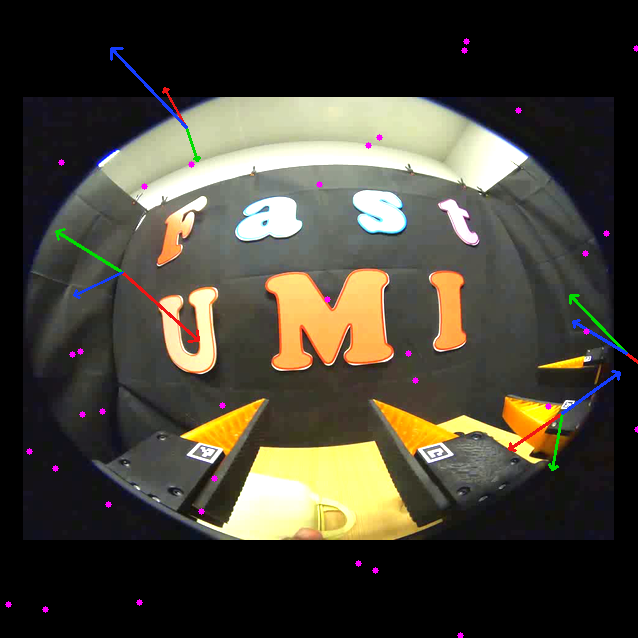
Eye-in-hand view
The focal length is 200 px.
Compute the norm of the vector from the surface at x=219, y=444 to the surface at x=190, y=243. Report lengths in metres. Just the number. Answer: 0.852
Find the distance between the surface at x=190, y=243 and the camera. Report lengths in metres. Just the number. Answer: 0.630
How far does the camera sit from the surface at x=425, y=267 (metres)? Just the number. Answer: 0.641
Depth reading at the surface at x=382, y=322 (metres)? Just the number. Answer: 0.620
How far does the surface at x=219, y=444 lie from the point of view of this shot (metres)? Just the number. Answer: 0.069
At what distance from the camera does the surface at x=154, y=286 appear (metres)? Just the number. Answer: 0.608
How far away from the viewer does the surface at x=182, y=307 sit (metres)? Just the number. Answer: 0.612
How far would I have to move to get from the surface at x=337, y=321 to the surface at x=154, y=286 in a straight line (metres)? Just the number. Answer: 0.774
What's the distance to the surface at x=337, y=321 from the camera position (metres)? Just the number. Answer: 0.625
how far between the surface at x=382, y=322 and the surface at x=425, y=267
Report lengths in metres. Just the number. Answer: 0.306
